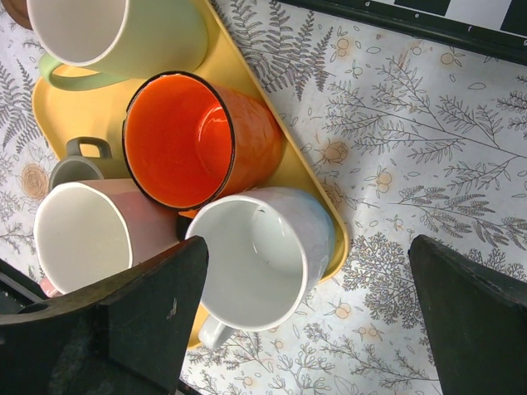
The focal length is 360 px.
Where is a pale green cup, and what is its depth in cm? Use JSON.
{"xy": [129, 37], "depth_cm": 22.0}
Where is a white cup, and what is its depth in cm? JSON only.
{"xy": [103, 228], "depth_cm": 25.2}
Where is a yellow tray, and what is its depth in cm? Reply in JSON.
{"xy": [73, 114], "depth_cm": 36.0}
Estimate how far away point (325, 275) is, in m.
0.300
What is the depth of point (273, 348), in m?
0.332
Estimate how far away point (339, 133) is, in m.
0.288
